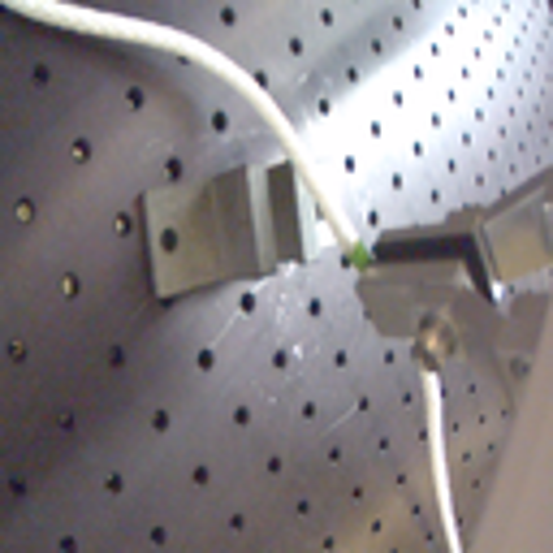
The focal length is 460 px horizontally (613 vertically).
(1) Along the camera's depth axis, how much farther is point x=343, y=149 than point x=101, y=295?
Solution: I'd say 0.062 m.
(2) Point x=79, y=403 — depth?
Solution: It's 0.141 m away.
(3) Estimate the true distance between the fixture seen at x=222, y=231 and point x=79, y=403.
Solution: Best guess: 0.068 m.
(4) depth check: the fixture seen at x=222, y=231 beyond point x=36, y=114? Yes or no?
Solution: Yes
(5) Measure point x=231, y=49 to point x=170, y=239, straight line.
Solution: 0.062 m
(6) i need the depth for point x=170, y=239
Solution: 0.163 m.
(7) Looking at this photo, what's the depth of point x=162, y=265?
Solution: Around 0.153 m.
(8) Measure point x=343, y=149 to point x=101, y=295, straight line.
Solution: Close to 0.120 m.
